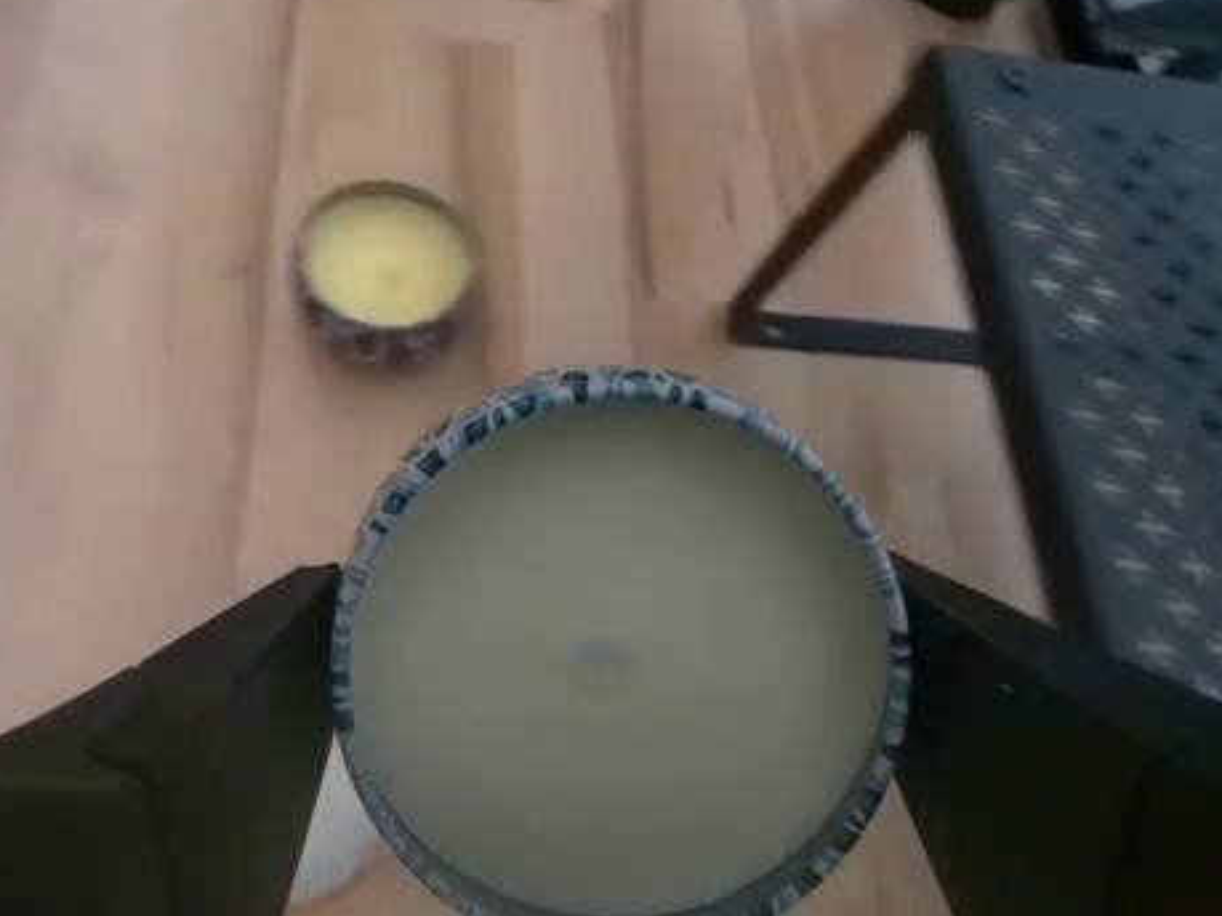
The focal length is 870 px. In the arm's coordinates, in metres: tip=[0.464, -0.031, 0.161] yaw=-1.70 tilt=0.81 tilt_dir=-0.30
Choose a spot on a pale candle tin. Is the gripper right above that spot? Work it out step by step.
Pale candle tin: at (621, 656)
Where the gripper would land: (600, 590)
Error right in the image ~ -0.002 m
Error up in the image ~ -0.011 m
Image right, in the arm's axes = (cos(yaw), sin(yaw)) = (cos(-1.70), sin(-1.70)) = (-0.129, -0.992)
Image up, in the arm's axes = (-sin(yaw), cos(yaw)) = (0.992, -0.129)
Move = error right * image right + error up * image up = -0.002 * (-0.129, -0.992) + (-0.011) * (0.992, -0.129) = (-0.011, 0.003) m
Goal = tip + move = (0.464, -0.031) + (-0.011, 0.003) = (0.453, -0.028) m
Distance to move = sqrt((-0.011)**2 + 0.003**2) = 0.011 m
Lined up (within 0.02 m)? 0.011 < 0.02, so yes
